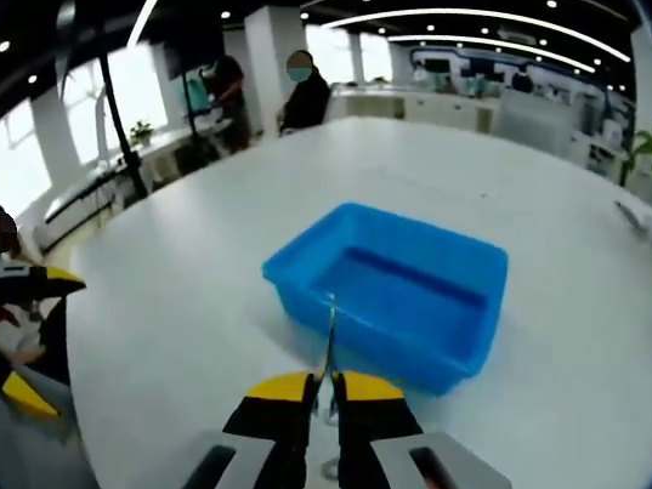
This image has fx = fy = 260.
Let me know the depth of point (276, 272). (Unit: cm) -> 18.7 cm.
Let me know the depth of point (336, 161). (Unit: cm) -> 53.8 cm.
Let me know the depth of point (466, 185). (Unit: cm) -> 40.2 cm.
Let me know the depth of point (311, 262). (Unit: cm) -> 24.2 cm.
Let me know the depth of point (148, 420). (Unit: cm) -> 13.4 cm.
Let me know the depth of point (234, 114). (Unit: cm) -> 198.3 cm.
